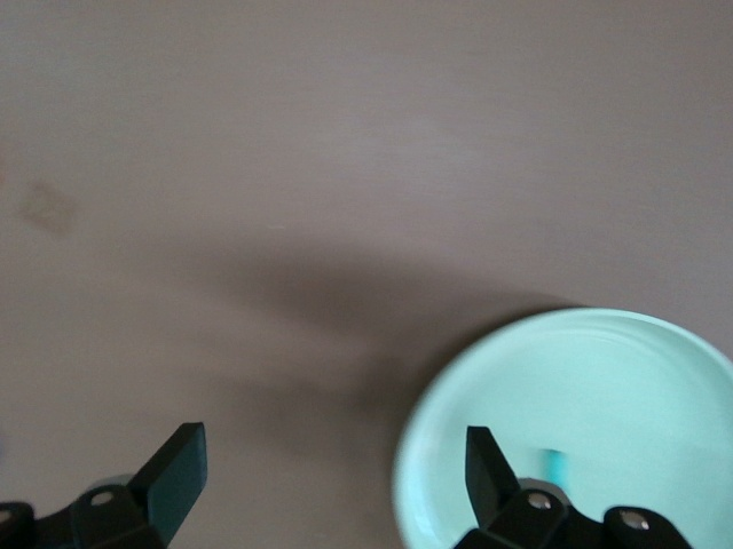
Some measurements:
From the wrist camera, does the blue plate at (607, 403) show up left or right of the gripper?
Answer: Right
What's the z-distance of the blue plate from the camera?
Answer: About 250 millimetres
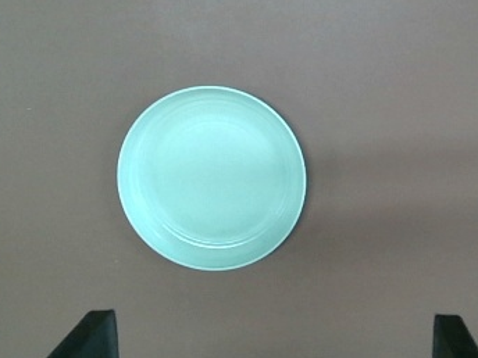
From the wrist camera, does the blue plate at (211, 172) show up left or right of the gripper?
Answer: Left
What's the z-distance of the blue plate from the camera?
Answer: About 581 millimetres
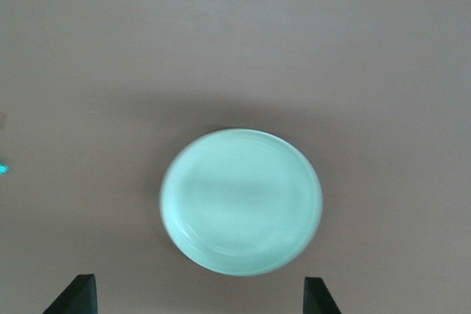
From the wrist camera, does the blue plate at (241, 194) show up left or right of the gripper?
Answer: Right
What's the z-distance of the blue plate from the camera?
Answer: About 459 millimetres
